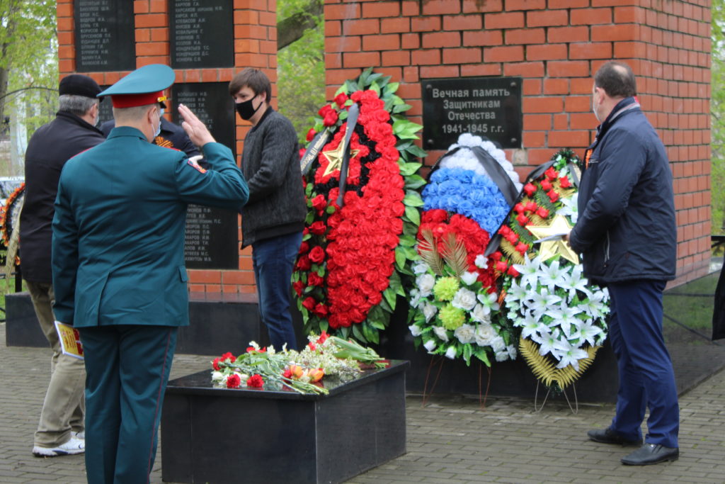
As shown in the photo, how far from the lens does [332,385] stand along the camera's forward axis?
198 inches

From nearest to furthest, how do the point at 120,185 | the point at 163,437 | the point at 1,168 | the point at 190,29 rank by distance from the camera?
the point at 120,185, the point at 163,437, the point at 190,29, the point at 1,168

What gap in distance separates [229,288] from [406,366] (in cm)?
327

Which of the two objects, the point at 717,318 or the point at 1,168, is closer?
the point at 717,318

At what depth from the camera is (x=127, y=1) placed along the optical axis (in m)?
8.81

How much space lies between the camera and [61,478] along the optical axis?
5285 mm

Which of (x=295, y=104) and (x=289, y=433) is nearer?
(x=289, y=433)

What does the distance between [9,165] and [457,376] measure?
3682cm

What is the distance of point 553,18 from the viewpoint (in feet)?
22.3

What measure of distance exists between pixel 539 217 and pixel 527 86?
93 centimetres

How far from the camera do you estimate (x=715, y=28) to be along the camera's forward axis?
15320mm

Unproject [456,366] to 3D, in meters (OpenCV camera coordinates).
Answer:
(0.60, 0.79, 6.91)

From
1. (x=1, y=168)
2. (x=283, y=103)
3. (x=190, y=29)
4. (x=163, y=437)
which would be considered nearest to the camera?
(x=163, y=437)

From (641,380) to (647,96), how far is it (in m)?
2.11

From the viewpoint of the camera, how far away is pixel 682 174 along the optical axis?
7430 mm

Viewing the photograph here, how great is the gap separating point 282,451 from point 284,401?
0.75ft

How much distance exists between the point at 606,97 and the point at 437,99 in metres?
1.87

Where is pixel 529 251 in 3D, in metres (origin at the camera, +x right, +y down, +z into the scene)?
(1.01, 0.06, 6.47)

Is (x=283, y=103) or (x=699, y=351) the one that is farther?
(x=283, y=103)

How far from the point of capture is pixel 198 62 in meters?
8.55

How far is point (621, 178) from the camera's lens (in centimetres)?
518

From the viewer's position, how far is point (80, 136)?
18.9 ft

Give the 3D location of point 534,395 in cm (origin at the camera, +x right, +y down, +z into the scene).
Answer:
(107, 95, 669)
